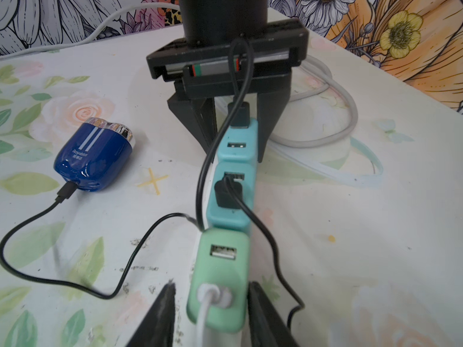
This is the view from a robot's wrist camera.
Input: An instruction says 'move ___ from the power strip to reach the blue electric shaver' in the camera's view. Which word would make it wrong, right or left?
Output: right
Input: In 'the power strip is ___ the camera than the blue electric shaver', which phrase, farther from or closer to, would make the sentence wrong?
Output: farther from
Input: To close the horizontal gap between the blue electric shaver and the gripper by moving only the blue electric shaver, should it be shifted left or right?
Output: right
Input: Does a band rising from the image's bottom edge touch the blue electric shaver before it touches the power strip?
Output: no
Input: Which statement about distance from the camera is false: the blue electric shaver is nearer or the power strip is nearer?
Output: the blue electric shaver is nearer
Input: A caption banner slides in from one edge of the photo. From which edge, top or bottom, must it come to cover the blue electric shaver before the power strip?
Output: top
